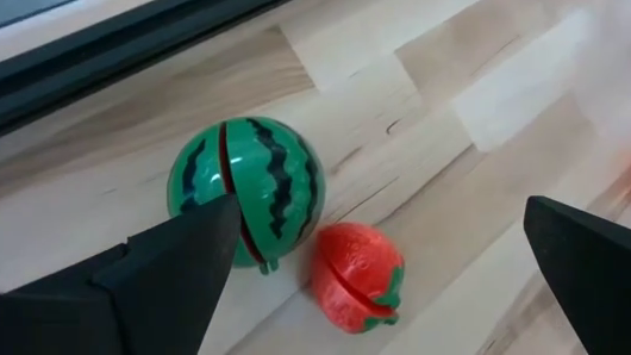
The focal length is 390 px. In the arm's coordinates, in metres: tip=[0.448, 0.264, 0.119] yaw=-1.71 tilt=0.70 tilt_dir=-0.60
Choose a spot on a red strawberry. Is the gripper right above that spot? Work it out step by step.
Red strawberry: pixel (356, 275)
Going straight down, the gripper lands at: (321, 224)
Gap right in the picture ≈ 0.016 m
Gap up in the picture ≈ -0.022 m
Picture right, in the arm's axes = (cos(yaw), sin(yaw)) = (cos(-1.71), sin(-1.71)) = (-0.139, -0.990)
Picture up, in the arm's axes = (-sin(yaw), cos(yaw)) = (0.990, -0.139)
Move = gap right * picture right + gap up * picture up = 0.016 * (-0.139, -0.990) + (-0.022) * (0.990, -0.139) = (-0.024, -0.013) m
Target = tip + move = (0.448, 0.264) + (-0.024, -0.013) = (0.424, 0.251) m
Length of the move = sqrt((-0.024)^2 + (-0.013)^2) = 0.027 m
Lined up (within 0.02 m)? 0.027 >= 0.02, so no
